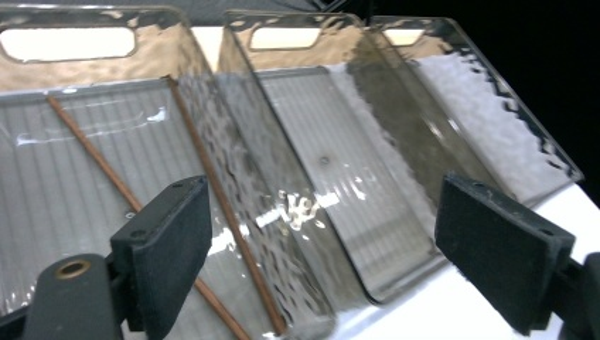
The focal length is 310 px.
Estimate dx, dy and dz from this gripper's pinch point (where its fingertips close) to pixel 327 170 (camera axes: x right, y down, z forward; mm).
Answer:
(19, -7, 201)

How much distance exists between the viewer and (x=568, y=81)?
919mm

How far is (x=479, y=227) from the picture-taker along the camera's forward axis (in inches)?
3.12

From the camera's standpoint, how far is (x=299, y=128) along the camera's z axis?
330mm

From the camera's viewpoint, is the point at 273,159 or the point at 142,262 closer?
the point at 142,262

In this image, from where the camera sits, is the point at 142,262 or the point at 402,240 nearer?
the point at 142,262

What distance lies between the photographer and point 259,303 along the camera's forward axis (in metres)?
0.228

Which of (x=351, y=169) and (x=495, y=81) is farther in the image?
(x=495, y=81)

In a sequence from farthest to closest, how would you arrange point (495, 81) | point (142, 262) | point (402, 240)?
point (495, 81)
point (402, 240)
point (142, 262)

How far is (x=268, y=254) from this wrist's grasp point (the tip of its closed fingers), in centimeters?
12.5

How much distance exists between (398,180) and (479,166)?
0.265ft

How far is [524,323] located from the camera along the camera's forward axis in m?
0.069

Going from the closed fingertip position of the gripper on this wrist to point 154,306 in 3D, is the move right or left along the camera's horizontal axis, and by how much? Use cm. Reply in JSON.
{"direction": "left", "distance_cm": 4.1}

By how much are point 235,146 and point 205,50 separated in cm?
16.6

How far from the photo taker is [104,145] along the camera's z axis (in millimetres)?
245

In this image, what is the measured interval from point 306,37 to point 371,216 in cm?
20.4

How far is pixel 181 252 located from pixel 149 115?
23.4 centimetres

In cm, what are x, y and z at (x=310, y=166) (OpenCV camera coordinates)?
(1.1, -0.4, 30.9)

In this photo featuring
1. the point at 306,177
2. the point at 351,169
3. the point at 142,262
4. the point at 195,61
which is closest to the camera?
the point at 142,262

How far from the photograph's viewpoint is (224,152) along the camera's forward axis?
24.3 centimetres

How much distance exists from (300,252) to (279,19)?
22.7 cm

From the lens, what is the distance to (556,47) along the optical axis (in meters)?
0.922

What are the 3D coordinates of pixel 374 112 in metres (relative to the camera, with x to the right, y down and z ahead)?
(0.085, -0.066, 0.352)

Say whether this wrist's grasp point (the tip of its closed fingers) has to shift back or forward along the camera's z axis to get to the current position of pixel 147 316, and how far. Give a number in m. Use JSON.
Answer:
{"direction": "back", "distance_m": 0.048}

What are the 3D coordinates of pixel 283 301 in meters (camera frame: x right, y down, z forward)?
(-0.012, 0.094, 0.221)

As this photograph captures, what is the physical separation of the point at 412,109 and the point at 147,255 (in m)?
0.294

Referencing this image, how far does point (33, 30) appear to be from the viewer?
0.209 meters
